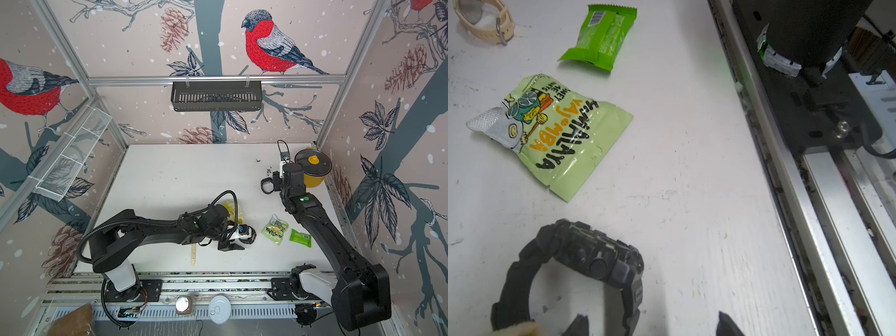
Looking through the gripper camera, what's the vertical distance between the gripper's aim line and the pale green snack packet at <553, 133>, in centimeters?

up by 4.2cm

Could you estimate how far the chunky black plastic watch at <593, 256> is from the fingertips of the gripper, in centimeters?

approximately 3.8cm

Tell me the distance from the viewpoint to the pale green snack packet at <553, 133>. Measure in centimeters.

approximately 18.9cm

